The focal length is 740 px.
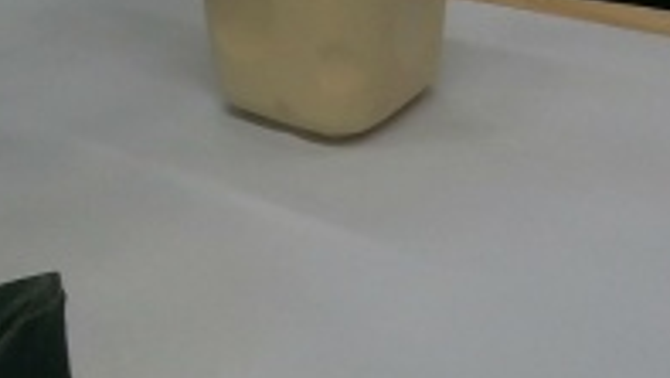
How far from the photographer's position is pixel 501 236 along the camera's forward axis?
0.840 ft

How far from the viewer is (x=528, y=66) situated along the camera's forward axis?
0.38m

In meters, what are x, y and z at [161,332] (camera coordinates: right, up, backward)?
(-0.052, -0.043, -0.218)

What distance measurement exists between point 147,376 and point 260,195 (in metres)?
0.10

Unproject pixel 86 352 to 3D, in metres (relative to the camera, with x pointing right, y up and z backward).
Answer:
(-0.073, -0.048, -0.211)

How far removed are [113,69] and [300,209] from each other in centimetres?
16.7

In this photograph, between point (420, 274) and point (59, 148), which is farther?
point (59, 148)

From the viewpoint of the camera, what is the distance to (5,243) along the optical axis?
0.26 metres

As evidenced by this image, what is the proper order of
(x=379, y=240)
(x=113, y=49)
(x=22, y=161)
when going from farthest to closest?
(x=113, y=49)
(x=22, y=161)
(x=379, y=240)

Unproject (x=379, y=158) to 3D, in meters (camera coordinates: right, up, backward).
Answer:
(0.017, 0.012, -0.302)

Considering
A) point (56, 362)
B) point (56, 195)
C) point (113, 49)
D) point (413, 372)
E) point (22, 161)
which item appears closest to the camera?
point (56, 362)

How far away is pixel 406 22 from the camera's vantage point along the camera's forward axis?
302 millimetres

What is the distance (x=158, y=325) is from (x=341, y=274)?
6.1 centimetres

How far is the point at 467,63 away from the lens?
38.0 cm

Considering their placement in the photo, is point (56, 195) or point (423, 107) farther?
point (423, 107)

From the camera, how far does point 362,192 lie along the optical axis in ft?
0.92

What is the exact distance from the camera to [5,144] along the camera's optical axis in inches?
12.61

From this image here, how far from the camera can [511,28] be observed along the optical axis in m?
0.42

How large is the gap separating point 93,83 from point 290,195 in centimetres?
14.8

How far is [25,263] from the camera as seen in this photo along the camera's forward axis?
248mm

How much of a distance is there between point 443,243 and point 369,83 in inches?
3.02

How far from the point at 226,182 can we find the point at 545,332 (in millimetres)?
135
